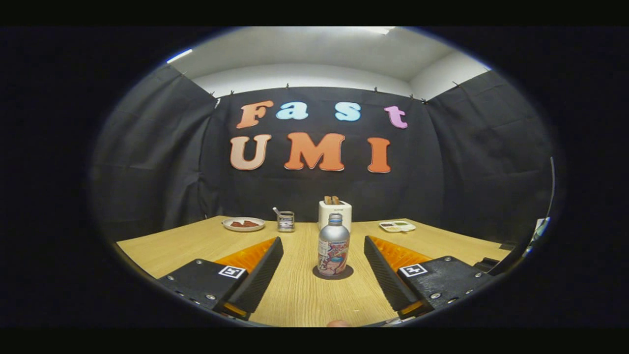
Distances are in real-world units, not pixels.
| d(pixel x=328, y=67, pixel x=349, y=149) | 0.97 meters. |
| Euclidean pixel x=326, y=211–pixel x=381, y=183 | 0.43 meters. |
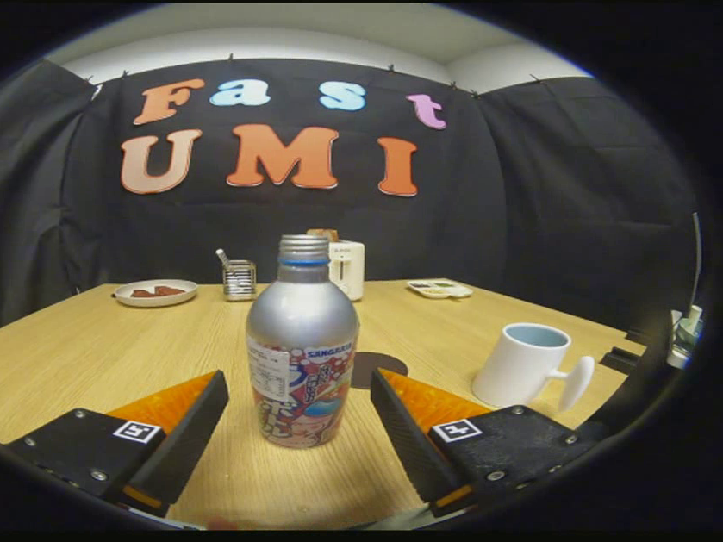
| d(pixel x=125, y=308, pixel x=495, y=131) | 1.37 meters. |
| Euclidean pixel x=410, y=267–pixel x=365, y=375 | 0.67 meters. |
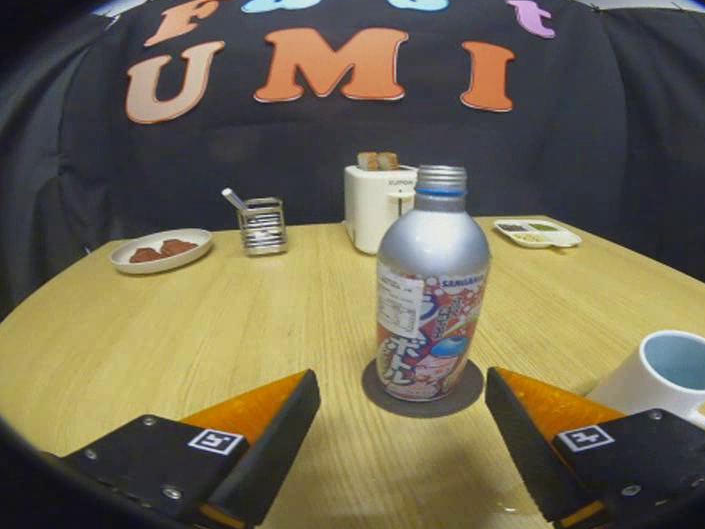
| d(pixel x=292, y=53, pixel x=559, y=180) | 0.74 meters. |
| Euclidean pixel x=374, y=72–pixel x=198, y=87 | 0.40 meters. |
